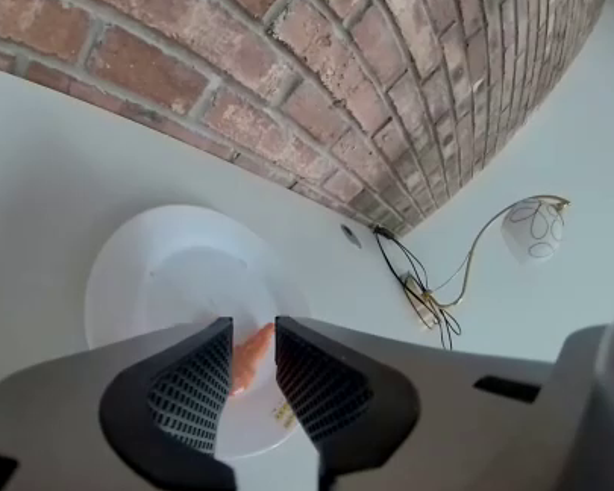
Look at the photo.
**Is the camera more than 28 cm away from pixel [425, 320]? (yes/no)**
yes

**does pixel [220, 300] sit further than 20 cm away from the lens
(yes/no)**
no

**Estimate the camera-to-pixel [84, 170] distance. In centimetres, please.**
10.2

